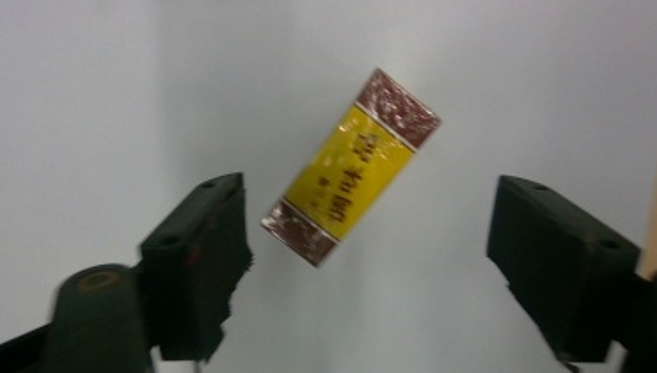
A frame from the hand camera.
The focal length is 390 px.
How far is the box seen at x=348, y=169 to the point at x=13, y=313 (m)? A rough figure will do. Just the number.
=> 0.34
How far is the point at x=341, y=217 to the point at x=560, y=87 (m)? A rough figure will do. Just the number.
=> 0.17
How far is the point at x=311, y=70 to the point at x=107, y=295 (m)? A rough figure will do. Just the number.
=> 0.19
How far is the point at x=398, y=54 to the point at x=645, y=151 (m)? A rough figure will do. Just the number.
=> 0.15
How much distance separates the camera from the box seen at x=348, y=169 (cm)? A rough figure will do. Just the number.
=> 11
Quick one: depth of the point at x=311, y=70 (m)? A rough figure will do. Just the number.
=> 0.23
